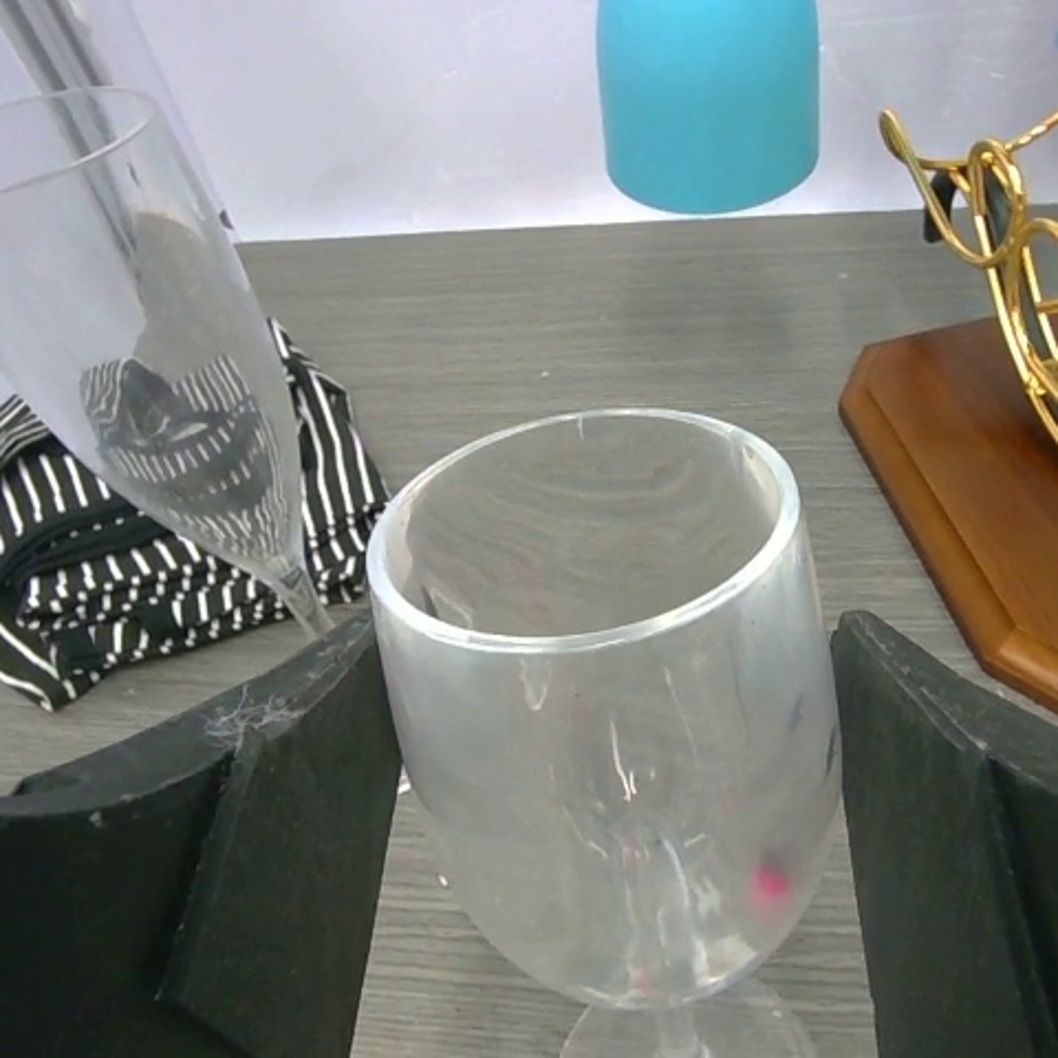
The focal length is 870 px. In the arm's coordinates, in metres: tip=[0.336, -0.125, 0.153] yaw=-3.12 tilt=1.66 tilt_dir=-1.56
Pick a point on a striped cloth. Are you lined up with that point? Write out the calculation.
Striped cloth: at (65, 585)
Going straight down, the gripper lands at: (668, 935)
Error right in the picture: about -0.226 m
Error up in the picture: about 0.124 m
Picture right, in the arm's axes = (cos(yaw), sin(yaw)) = (cos(-3.12), sin(-3.12)) = (-1.000, -0.022)
Picture up, in the arm's axes = (-sin(yaw), cos(yaw)) = (0.022, -1.000)
Move = error right * picture right + error up * picture up = -0.226 * (-1.000, -0.022) + 0.124 * (0.022, -1.000) = (0.229, -0.119) m
New position = tip + move = (0.336, -0.125) + (0.229, -0.119) = (0.565, -0.244) m
Distance to move = sqrt(0.229^2 + (-0.119)^2) = 0.258 m
Lined up (within 0.02 m)? 0.258 >= 0.02, so no
